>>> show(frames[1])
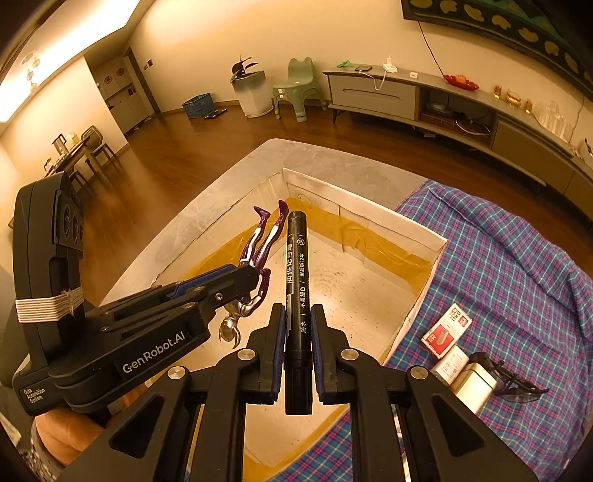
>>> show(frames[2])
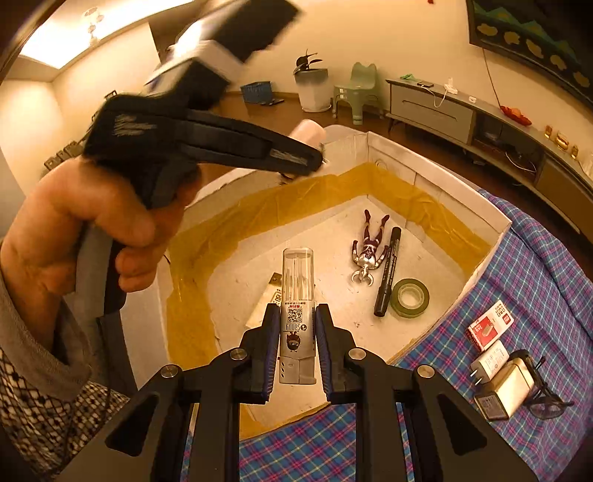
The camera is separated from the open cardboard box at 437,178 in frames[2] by 0.2 meters.
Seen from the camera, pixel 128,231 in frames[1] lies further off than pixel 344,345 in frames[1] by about 1.3 meters.
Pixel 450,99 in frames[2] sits 0.9 meters from the camera.
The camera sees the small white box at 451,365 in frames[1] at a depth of 0.2 meters.
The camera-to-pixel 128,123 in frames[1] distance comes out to 3.3 meters.
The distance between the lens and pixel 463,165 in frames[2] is 1.1 meters.
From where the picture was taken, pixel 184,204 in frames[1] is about 1.3 meters away.
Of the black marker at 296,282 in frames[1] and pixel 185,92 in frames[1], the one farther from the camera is pixel 185,92 in frames[1].
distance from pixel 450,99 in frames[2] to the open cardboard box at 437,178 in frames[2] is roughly 1.3 meters
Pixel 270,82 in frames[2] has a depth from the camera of 2.5 meters.
